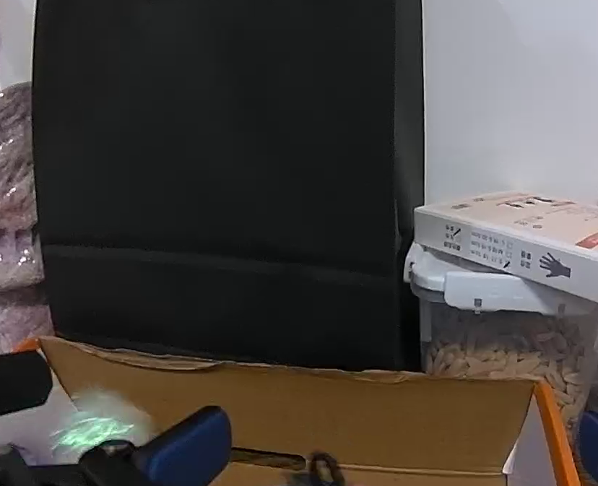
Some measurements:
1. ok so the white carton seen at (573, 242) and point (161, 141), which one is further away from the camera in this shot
point (161, 141)
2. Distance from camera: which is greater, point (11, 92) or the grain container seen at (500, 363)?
point (11, 92)
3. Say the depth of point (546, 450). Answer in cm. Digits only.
21.5
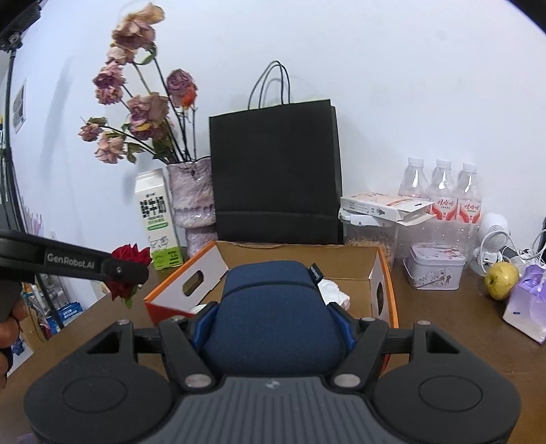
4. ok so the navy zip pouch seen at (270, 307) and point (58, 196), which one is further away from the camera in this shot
point (58, 196)
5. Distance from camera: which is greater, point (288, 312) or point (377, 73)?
point (377, 73)
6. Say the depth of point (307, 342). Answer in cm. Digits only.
9.0
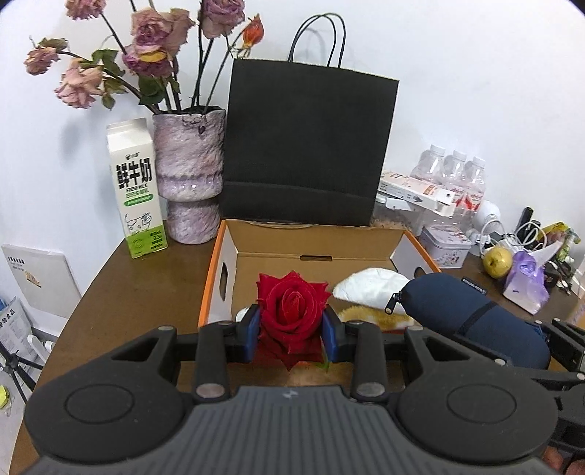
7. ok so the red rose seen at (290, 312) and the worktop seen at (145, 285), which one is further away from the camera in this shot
worktop
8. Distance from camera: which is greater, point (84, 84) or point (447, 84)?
point (447, 84)
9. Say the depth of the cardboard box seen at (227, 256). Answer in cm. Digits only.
40.2
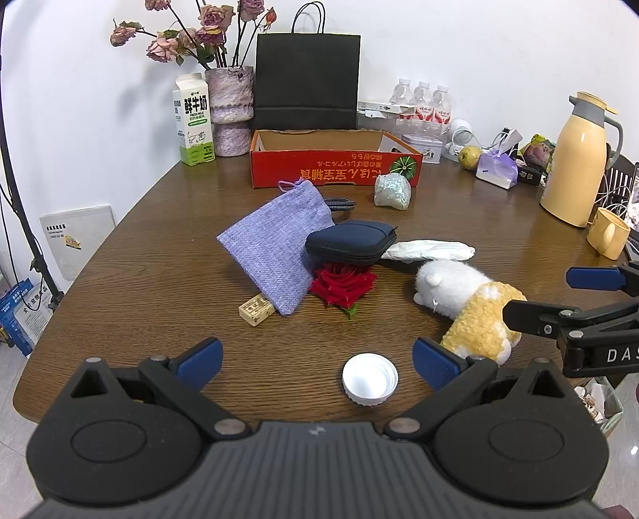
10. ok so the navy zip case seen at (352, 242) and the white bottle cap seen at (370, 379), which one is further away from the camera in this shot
navy zip case
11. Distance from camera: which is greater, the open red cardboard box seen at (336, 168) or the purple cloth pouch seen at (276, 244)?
open red cardboard box
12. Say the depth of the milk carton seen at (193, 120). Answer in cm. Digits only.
60.5
